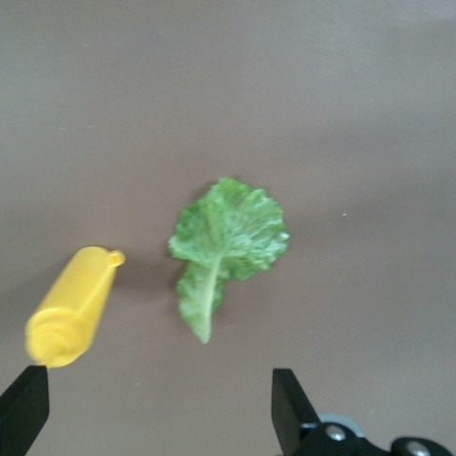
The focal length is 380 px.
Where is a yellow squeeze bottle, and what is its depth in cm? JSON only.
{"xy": [62, 325], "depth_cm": 27.3}
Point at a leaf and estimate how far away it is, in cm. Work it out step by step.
Location: (230, 235)
Opposite edges: (179, 295), (266, 193)
Size in pixels = sqrt((266 - 179)^2 + (295 - 193)^2) = 134 px
Real size ≈ 14.1 cm
Distance from the camera = focal length * real size / size in pixels = 380 * 14.1 / 134 = 40.0 cm
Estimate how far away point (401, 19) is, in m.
0.35
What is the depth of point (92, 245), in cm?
41.1
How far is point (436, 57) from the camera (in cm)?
36.5
